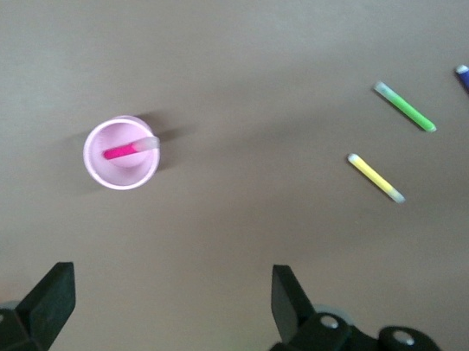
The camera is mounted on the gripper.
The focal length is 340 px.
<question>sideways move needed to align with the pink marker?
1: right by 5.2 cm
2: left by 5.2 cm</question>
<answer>2</answer>
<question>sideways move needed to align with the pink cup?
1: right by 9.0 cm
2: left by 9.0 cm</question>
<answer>2</answer>
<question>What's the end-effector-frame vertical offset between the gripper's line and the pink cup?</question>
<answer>up by 0.8 cm</answer>
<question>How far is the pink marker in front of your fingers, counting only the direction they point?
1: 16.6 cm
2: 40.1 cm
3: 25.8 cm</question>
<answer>3</answer>
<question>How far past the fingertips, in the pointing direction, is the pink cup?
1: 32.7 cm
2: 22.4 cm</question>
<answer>1</answer>
